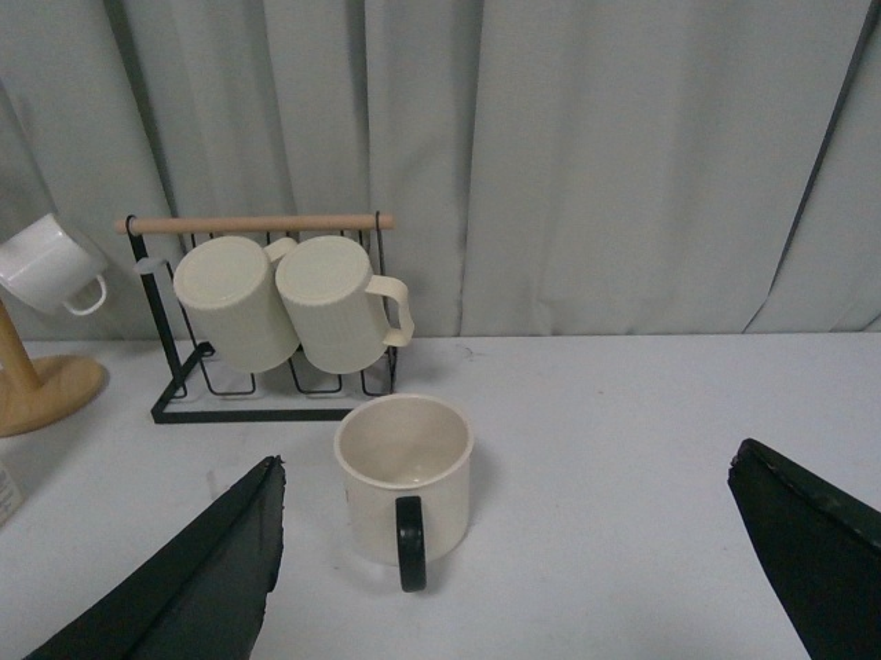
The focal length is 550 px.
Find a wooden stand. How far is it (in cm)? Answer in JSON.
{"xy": [47, 388], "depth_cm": 53.5}
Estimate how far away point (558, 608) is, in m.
0.351
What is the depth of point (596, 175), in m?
0.510
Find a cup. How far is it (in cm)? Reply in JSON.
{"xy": [405, 446], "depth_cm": 42.9}
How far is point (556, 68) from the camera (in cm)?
45.3
